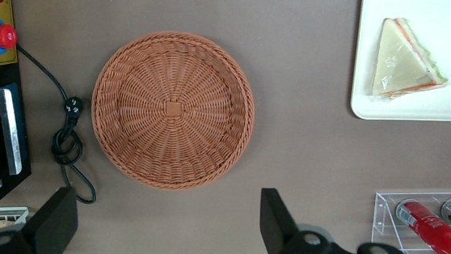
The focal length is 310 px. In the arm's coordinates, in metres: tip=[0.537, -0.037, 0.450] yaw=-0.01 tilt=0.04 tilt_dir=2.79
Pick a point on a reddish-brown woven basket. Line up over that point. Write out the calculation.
Reddish-brown woven basket: at (173, 99)
Where the gripper would land: (194, 84)
Offset right in the image ≈ -0.041 m
Offset up in the image ≈ -0.029 m
Image right, in the arm's axes = (cos(yaw), sin(yaw)) = (cos(-0.01), sin(-0.01)) = (1.000, -0.010)
Image up, in the arm's axes = (-sin(yaw), cos(yaw)) = (0.010, 1.000)
Move = offset right * image right + offset up * image up = -0.041 * (1.000, -0.010) + (-0.029) * (0.010, 1.000) = (-0.041, -0.029) m
Goal = tip + move = (0.537, -0.037) + (-0.041, -0.029) = (0.496, -0.066) m
Length of the move = sqrt((-0.041)^2 + (-0.029)^2) = 0.050 m
Lined up already (within 0.02 m)? 0.050 >= 0.02, so no
